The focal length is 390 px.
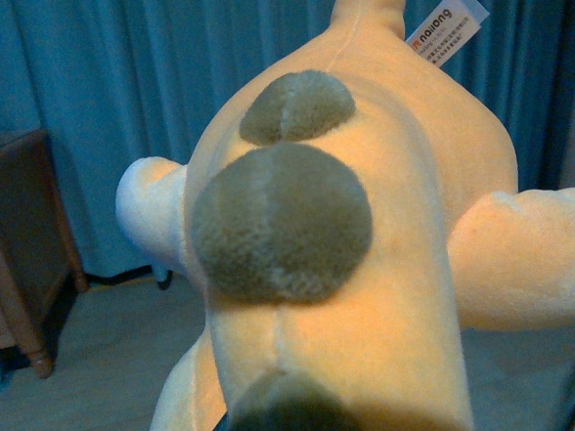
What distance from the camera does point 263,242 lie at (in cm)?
5.7

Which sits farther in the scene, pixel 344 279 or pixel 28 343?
pixel 28 343

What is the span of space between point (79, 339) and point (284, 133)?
1076 millimetres

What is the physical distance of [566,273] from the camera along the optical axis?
0.336ft

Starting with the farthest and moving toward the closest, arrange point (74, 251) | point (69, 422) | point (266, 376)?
point (74, 251)
point (69, 422)
point (266, 376)

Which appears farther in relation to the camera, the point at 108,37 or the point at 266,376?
the point at 108,37

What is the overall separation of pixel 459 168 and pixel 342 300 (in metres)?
0.068

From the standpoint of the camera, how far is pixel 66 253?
106.3 cm

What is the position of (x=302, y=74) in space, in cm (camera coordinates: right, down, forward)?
(0.3, -2.6, 7.2)

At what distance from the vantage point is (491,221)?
11.0 cm

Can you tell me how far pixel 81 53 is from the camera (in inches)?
36.91

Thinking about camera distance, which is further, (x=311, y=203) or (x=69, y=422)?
(x=69, y=422)

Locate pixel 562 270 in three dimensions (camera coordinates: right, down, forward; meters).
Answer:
(0.073, 0.014, 0.102)

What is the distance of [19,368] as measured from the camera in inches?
34.81

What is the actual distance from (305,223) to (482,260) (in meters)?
0.072

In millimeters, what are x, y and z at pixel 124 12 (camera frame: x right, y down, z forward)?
(-396, -495, 933)

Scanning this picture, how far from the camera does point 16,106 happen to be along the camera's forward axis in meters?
0.958

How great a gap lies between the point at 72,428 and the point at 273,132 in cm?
88.9

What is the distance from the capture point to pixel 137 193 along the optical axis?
14.1 cm

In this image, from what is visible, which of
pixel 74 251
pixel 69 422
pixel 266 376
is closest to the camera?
pixel 266 376

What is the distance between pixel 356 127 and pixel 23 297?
3.122 ft

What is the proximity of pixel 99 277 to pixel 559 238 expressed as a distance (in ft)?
4.120

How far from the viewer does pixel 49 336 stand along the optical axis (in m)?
0.975
